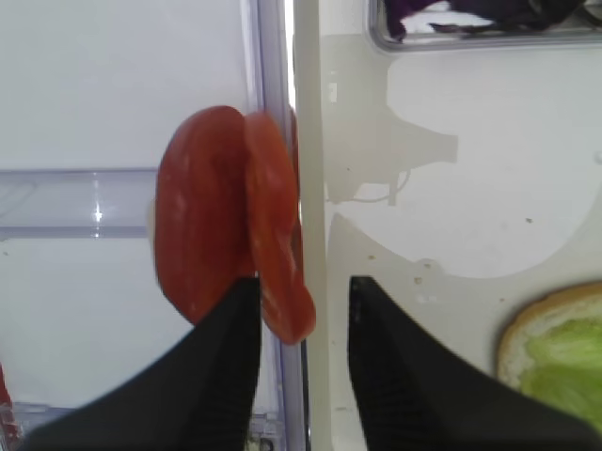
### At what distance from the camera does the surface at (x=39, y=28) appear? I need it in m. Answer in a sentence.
The surface at (x=39, y=28) lies at roughly 0.204 m from the camera.

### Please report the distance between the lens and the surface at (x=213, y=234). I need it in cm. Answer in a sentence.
In camera coordinates, the surface at (x=213, y=234) has a depth of 16.4 cm.

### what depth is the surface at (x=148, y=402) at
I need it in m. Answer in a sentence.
Relative to the camera, the surface at (x=148, y=402) sits at a depth of 0.064 m.

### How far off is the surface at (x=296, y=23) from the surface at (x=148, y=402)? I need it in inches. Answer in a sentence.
As the crow flies, the surface at (x=148, y=402) to the surface at (x=296, y=23) is 6.5 in.

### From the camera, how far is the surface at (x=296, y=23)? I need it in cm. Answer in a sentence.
The camera sees the surface at (x=296, y=23) at a depth of 19.1 cm.

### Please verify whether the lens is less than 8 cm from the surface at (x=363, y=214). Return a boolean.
False

